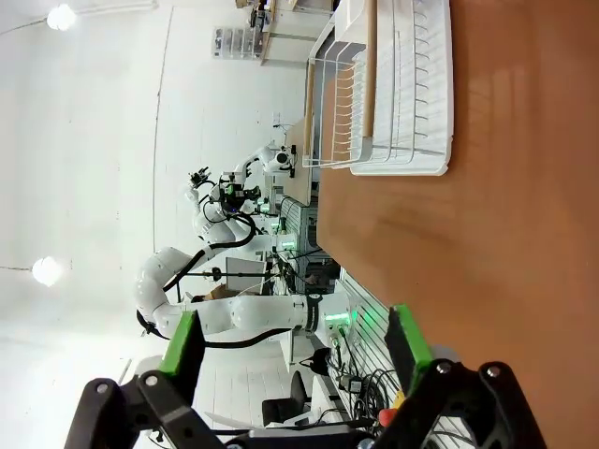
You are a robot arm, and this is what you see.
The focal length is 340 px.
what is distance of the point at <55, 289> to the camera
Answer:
~5099 millimetres
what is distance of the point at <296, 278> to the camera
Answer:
~2224 millimetres
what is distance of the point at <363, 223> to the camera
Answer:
~806 millimetres
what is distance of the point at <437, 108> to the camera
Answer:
~479 millimetres
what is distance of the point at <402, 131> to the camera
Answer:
~605 millimetres
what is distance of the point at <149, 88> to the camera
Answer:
~5007 millimetres
